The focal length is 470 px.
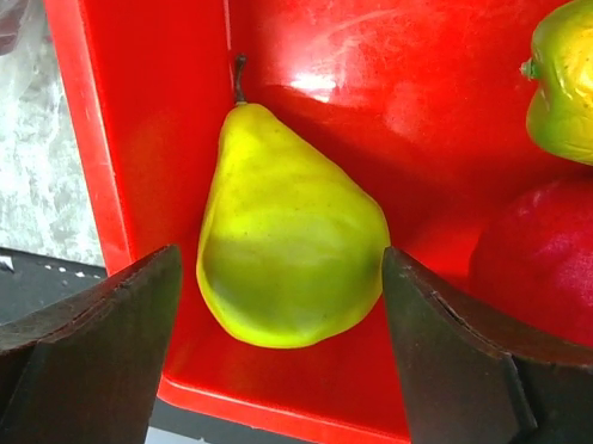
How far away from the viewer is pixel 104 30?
12.6cm

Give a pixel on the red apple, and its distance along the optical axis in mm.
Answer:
(586, 263), 122 mm

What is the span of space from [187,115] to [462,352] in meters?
0.13

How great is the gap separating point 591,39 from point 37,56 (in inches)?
9.13

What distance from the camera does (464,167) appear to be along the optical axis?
0.584ft

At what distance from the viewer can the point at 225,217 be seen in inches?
5.96

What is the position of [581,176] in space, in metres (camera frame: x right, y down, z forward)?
(0.087, -0.014, 0.142)

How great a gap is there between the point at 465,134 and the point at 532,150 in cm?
2.4

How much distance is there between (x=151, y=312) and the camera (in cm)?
12.0

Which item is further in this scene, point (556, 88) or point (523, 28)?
point (523, 28)

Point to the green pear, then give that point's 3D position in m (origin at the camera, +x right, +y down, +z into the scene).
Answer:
(287,233), at (-0.003, 0.003, 0.145)

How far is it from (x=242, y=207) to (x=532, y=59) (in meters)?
0.10

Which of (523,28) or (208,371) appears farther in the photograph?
(208,371)

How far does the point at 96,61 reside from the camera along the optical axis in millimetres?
125

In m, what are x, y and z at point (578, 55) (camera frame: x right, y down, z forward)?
(0.070, -0.041, 0.114)

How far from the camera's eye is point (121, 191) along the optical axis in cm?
14.3

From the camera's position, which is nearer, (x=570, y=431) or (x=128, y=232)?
(x=570, y=431)

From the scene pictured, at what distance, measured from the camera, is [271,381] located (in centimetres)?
17.2

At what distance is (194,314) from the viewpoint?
186mm
